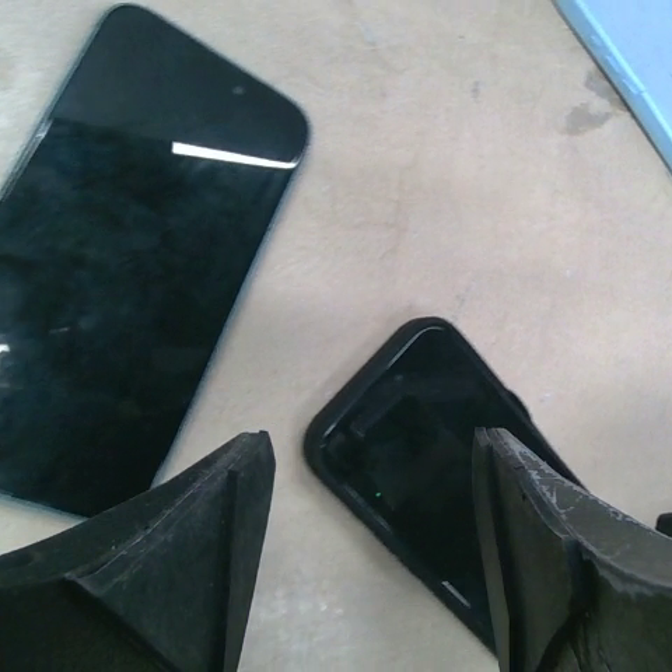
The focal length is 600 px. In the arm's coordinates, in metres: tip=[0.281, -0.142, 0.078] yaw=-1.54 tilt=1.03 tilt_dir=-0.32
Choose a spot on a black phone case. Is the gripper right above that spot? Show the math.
Black phone case: at (338, 409)
Where the gripper would land: (285, 432)
Offset right in the picture ≈ 0.016 m
Offset up in the picture ≈ 0.008 m
Picture right, in the arm's axes = (cos(yaw), sin(yaw)) = (cos(-1.54), sin(-1.54)) = (0.031, -1.000)
Picture up, in the arm's axes = (-sin(yaw), cos(yaw)) = (1.000, 0.031)
Move = offset right · picture right + offset up · picture up = 0.016 · (0.031, -1.000) + 0.008 · (1.000, 0.031) = (0.008, -0.016) m
Goal = tip + move = (0.281, -0.142) + (0.008, -0.016) = (0.289, -0.158) m
Distance to move = √(0.008² + (-0.016)²) = 0.018 m
Lined up (within 0.02 m)? 0.018 < 0.02, so yes
